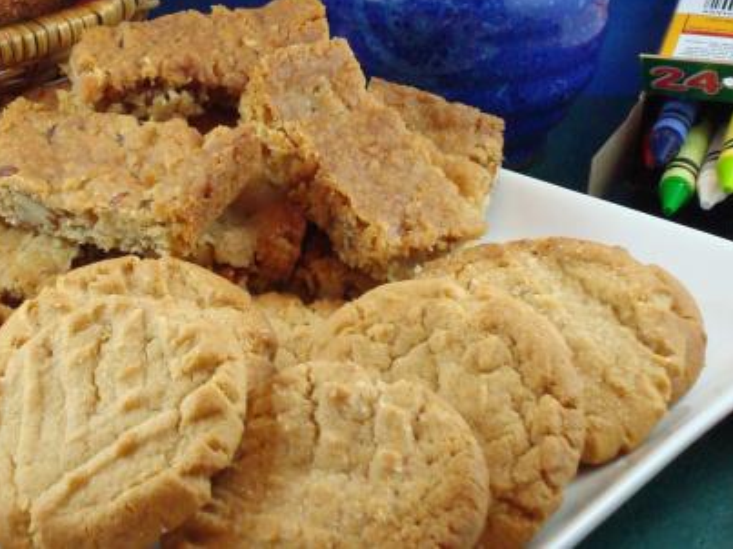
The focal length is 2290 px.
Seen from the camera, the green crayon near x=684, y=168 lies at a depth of 562 mm.
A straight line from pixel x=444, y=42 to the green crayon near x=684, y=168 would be 67 mm long.
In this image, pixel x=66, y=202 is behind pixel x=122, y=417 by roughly 66 mm.
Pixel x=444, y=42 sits 561 mm from the camera.
